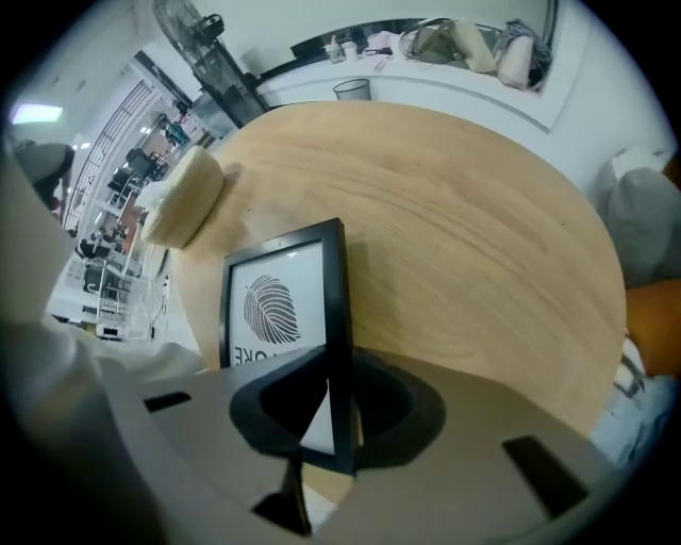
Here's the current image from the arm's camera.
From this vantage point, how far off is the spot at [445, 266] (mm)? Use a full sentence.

In camera coordinates, the spot at [445, 266] has a depth of 118 mm.

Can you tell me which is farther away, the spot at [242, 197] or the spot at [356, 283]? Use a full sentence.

Checking the spot at [242, 197] against the spot at [356, 283], the farther from the camera turns out to be the spot at [242, 197].

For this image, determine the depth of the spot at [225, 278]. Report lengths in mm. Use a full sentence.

Measured from the camera, the spot at [225, 278] is 147 mm away.

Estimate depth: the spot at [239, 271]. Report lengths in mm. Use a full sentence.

The camera is separated from the spot at [239, 271] by 143 mm.

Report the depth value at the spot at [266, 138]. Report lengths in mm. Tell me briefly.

The depth of the spot at [266, 138] is 273 mm.

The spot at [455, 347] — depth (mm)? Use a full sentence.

Along the camera's viewing axis, the spot at [455, 347] is 100 mm out.

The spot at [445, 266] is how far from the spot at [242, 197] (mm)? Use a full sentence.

The spot at [445, 266] lies at a distance from the spot at [242, 197] of about 296 mm.

